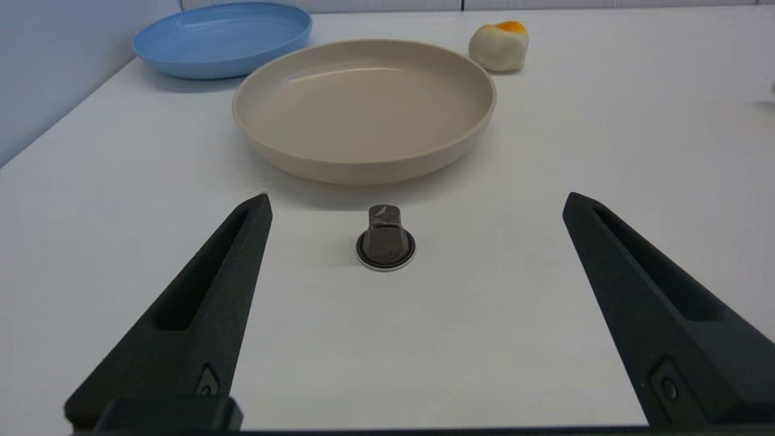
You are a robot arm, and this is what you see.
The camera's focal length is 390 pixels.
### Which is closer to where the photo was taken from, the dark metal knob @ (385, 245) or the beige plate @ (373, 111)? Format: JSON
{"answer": "dark metal knob"}

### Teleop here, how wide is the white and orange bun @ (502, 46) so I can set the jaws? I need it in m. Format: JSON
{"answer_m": 0.058}

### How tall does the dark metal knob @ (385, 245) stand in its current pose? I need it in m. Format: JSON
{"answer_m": 0.029}

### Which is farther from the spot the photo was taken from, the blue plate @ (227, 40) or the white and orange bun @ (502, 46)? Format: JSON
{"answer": "blue plate"}

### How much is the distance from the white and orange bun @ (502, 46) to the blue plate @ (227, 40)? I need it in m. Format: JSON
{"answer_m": 0.335}

